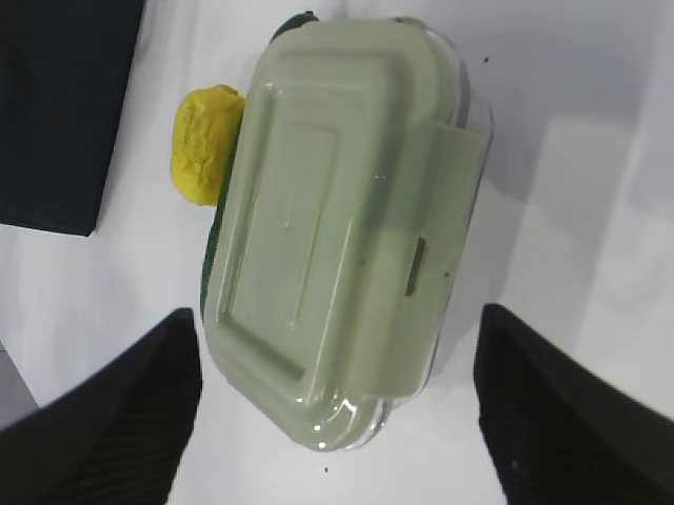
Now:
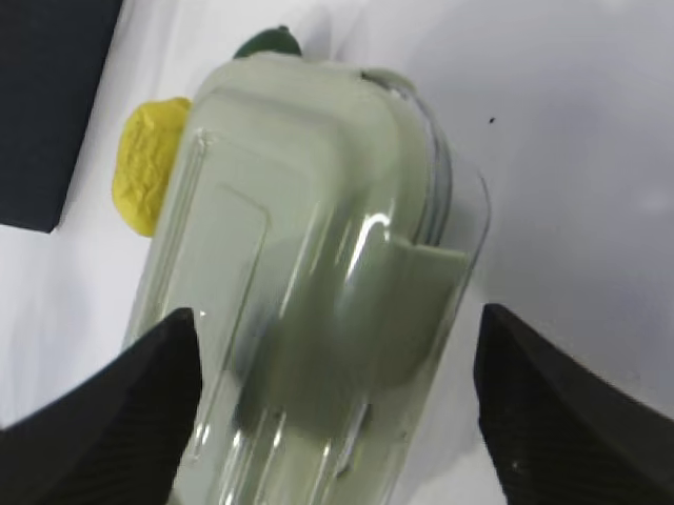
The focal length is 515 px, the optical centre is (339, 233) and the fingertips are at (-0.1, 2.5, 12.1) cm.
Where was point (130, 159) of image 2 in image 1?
[186, 139]
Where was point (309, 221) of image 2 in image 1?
[371, 130]
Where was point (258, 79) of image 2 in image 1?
[314, 38]
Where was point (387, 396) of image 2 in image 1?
[436, 237]
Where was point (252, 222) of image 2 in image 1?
[323, 143]
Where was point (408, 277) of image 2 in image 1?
[446, 149]
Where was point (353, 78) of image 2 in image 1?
[392, 19]
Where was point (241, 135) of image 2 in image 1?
[308, 78]
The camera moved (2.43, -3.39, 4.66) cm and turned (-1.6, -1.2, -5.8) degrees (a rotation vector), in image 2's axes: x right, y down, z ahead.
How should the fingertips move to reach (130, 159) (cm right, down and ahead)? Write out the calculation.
Match in image 1: (186, 139)
Lens distortion: small
Corrected for the turn = (186, 139) rotated by (1.6, 1.2, 5.8) degrees = (208, 110)
Disparity in x = 208 - 130 = 78 px
Pixels from centre = 208 - 339 = -131 px
Depth = (focal length · move right - pixels from centre · move ahead) / disparity = (515 · 2.43 - (-131) · 4.66) / 78 = (1251.45 - (-610.46)) / 78 = 1861.91 / 78 = 23.9 cm
Right of the camera = (x - centre x) · depth / focal length = (130 - 339) · 23.9 / 515 = -9.7 cm
Down from the camera = (y - centre y) · depth / focal length = (159 - 233) · 23.9 / 515 = -3.4 cm
Offset = (right, down, depth) - fingertips = (-9.7, -3.4, 23.9) - (-0.1, 2.5, 12.1) = (-9.6, -5.9, 11.8) cm
Is that point where the fingertips would close? no
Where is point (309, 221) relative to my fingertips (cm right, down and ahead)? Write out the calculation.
Match in image 1: (371, 130)
Lens distortion: small
Corrected for the turn = (371, 130) rotated by (1.6, 1.2, 5.8) degrees = (393, 119)
Disparity in y = 119 - 221 = -102 px
Pixels from centre = 119 - 233 = -114 px
Depth = (focal length · move down - pixels from centre · move ahead) / disparity = (515 · (-3.39) - (-114) · 4.66) / (-102) = (-1745.85 - (-531.24)) / (-102) = -1214.61 / (-102) = 11.9 cm
Right of the camera = (x - centre x) · depth / focal length = (309 - 339) · 11.9 / 515 = -0.7 cm
Down from the camera = (y - centre y) · depth / focal length = (221 - 233) · 11.9 / 515 = -0.3 cm
Offset = (right, down, depth) - fingertips = (-0.7, -0.3, 11.9) - (-0.1, 2.5, 12.1) = (-0.6, -2.8, -0.2) cm
Is that point where the fingertips would close? no
